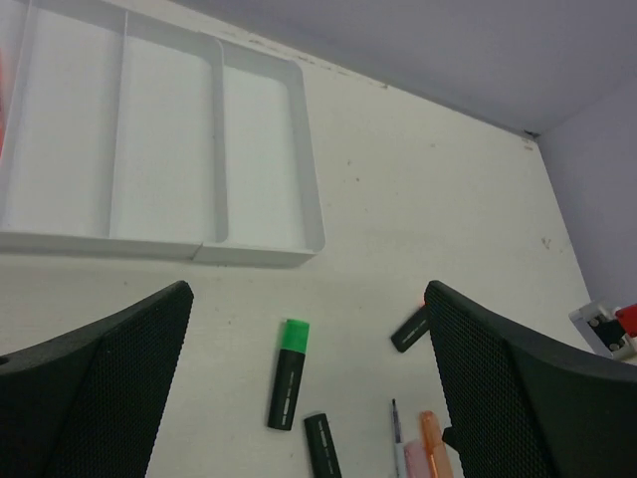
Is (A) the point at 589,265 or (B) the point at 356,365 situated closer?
(B) the point at 356,365

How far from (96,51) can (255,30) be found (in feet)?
0.781

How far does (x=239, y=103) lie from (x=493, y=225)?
1.531ft

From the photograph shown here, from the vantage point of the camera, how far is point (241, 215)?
428 mm

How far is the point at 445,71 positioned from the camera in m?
0.695

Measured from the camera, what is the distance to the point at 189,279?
37.9 centimetres

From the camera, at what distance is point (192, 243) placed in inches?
13.86

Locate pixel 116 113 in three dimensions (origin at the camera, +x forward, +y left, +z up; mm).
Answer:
(395, 214, 133)

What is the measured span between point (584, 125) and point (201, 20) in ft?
2.637

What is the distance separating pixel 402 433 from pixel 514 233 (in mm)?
433

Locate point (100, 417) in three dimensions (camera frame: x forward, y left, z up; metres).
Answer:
(0.087, 0.051, -0.040)

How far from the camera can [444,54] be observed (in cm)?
65.7

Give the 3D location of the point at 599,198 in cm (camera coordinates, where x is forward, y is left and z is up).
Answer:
(79.7, -57.1, 9.0)

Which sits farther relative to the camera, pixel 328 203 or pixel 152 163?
pixel 328 203

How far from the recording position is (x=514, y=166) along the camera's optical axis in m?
0.785

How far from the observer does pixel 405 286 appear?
0.518 m

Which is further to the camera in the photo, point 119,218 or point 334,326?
point 334,326

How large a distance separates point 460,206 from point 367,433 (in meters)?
0.393

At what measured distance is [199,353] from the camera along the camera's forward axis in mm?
359

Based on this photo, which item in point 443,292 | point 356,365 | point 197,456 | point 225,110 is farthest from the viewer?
point 225,110

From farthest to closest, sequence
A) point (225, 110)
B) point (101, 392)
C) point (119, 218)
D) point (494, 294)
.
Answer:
point (494, 294) > point (225, 110) > point (119, 218) > point (101, 392)

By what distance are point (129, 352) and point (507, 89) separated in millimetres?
841

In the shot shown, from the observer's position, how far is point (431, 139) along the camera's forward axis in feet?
2.202
